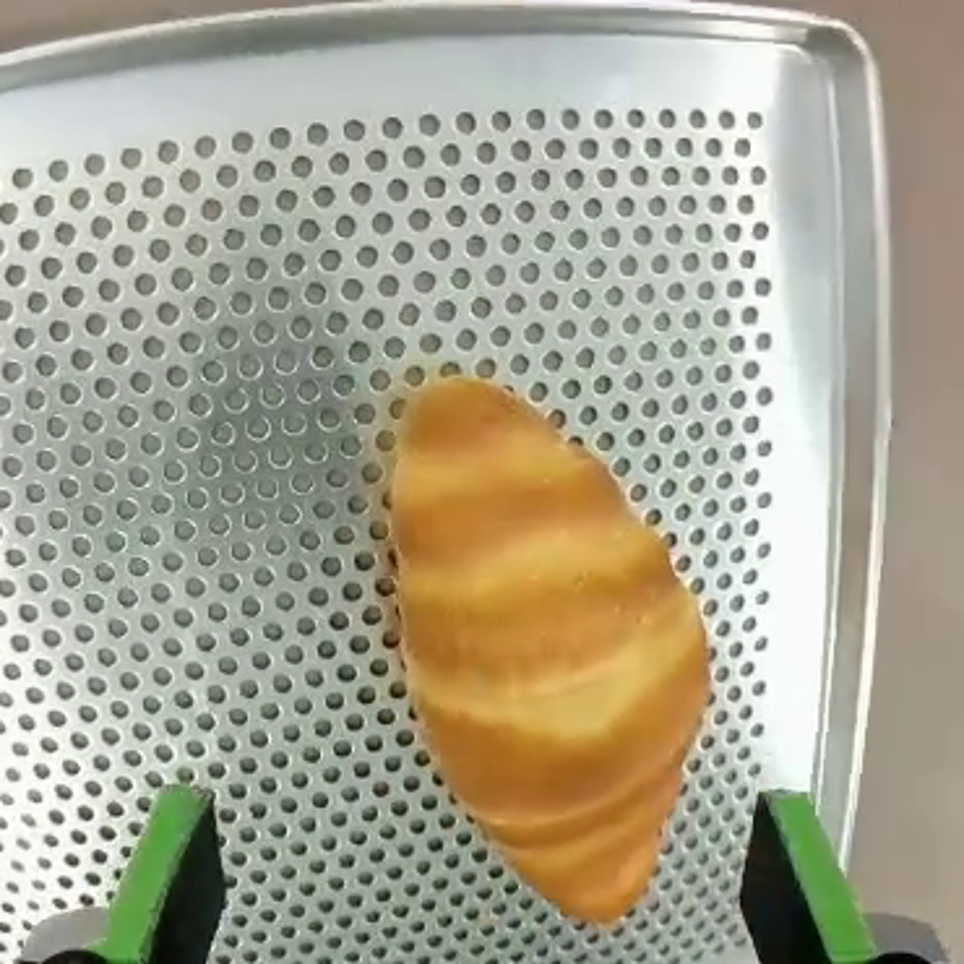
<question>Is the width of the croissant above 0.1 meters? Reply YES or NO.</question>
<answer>NO</answer>
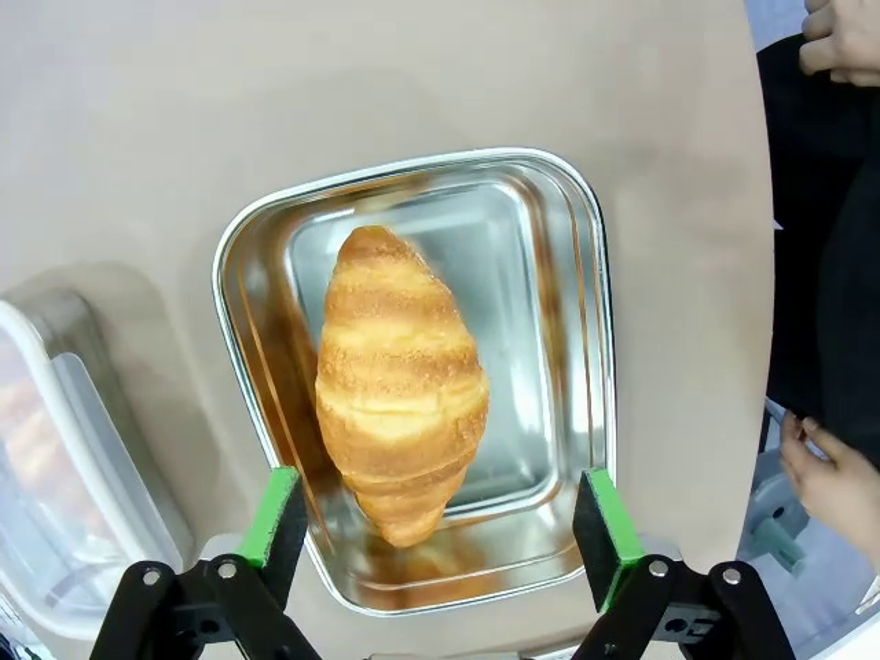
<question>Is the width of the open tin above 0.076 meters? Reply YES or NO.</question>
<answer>YES</answer>
